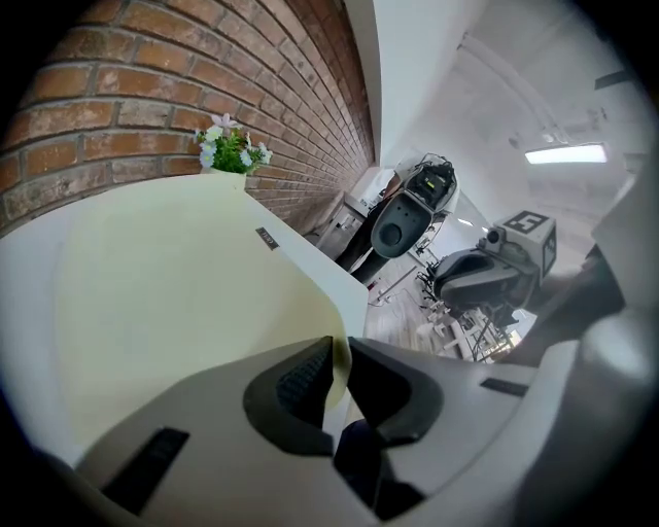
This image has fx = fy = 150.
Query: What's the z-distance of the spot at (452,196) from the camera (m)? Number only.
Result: 0.933
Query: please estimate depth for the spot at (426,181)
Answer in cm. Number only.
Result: 93.0
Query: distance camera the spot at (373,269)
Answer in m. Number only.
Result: 1.477
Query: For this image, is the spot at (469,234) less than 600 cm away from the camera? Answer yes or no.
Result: yes
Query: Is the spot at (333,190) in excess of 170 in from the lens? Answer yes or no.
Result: no
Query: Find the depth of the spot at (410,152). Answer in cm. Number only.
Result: 234.9
